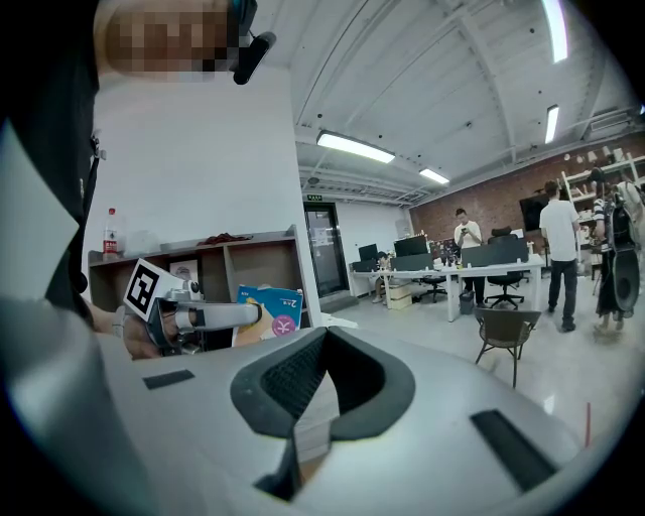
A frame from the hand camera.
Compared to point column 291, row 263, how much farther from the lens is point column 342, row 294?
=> About 3.22 m
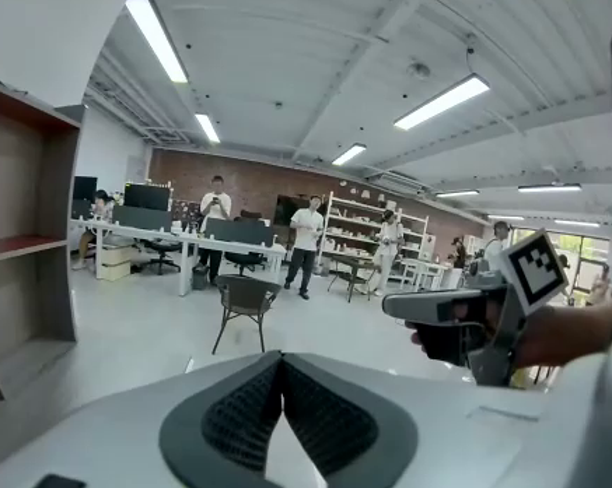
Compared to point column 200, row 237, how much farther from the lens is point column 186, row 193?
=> About 2.40 m
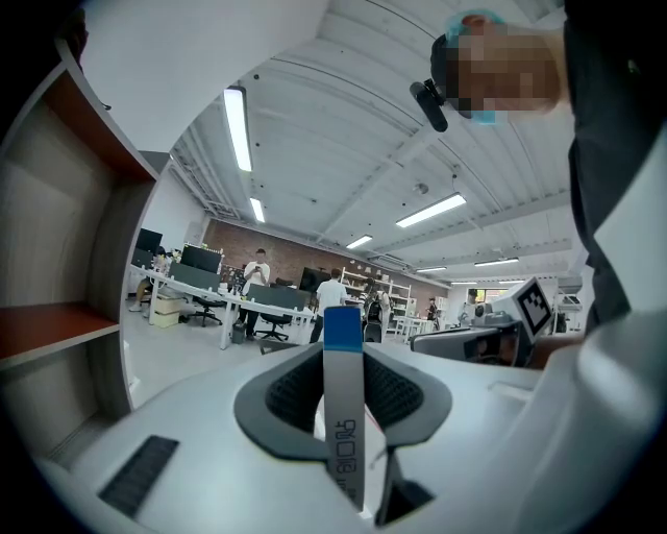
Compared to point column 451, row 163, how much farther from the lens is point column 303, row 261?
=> About 3.33 m
